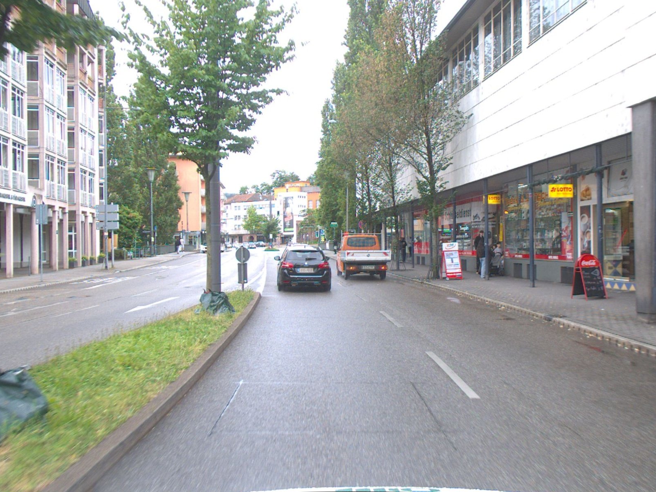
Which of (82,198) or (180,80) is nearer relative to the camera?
(180,80)

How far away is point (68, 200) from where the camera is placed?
44154 millimetres

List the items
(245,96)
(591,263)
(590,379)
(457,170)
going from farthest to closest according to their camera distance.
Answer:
(457,170) > (591,263) > (245,96) > (590,379)

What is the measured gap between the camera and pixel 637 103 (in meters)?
12.1

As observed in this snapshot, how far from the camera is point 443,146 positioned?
31.1 meters

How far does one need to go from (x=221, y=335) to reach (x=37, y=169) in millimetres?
36146

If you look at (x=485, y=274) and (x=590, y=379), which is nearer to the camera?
(x=590, y=379)

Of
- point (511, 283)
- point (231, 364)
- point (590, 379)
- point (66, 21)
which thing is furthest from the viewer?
point (511, 283)

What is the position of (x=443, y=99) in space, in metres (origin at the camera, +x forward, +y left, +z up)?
(25.64, -4.48, 5.44)

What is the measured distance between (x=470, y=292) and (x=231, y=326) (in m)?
10.5

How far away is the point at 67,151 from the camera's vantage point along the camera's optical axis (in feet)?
145

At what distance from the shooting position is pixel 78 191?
155ft

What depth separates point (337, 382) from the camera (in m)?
7.47

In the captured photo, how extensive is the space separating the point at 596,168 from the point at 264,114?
11.6 meters

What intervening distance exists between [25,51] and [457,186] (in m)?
25.0

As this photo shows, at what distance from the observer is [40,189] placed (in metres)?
39.0

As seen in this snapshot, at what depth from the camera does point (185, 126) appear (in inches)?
531

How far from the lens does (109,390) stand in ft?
21.1

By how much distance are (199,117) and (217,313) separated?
3.81 metres

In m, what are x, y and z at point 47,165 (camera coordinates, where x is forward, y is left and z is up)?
(40.21, 16.75, 4.59)

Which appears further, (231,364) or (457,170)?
(457,170)

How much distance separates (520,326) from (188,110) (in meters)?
7.76

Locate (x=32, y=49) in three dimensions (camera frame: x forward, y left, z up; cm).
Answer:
(538, 236, 150)
